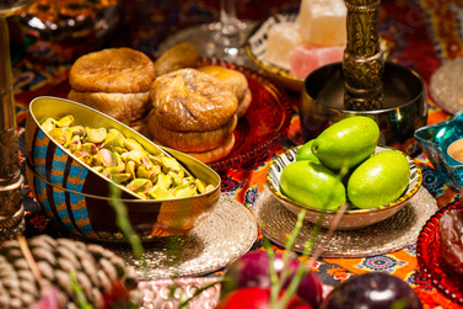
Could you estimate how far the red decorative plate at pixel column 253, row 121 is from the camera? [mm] Roughly 754 millimeters.
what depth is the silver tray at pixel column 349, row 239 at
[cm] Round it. Approximately 63 centimeters.
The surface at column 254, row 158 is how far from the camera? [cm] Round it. That's 71 centimeters.
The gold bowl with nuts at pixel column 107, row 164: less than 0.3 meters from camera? No.
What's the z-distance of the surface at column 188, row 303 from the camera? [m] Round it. Close to 0.52 meters.
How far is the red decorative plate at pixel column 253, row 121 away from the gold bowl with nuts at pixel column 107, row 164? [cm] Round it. ~17 centimeters
